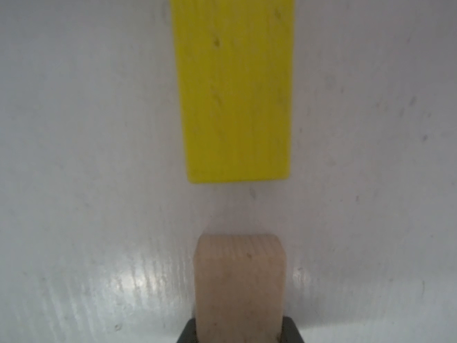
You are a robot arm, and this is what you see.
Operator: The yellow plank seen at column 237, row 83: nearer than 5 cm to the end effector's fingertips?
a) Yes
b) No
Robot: b
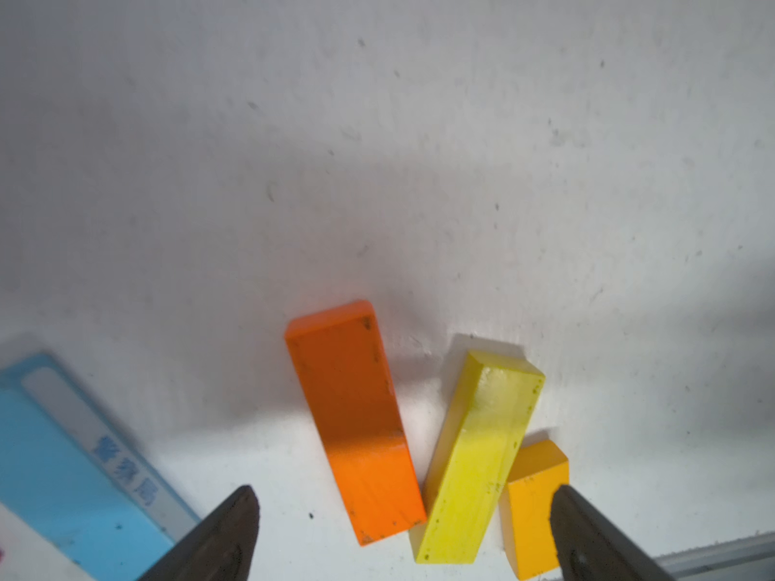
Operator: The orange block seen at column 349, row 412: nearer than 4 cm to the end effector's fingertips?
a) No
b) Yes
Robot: b
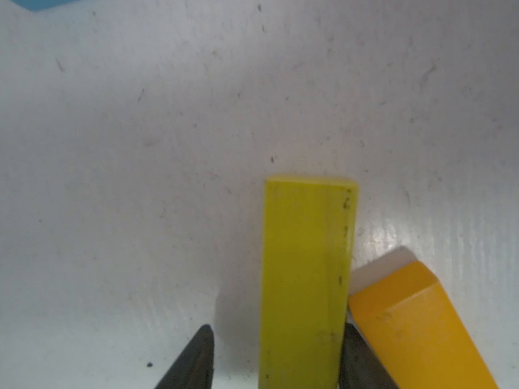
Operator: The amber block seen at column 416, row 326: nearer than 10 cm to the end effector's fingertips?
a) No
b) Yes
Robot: b
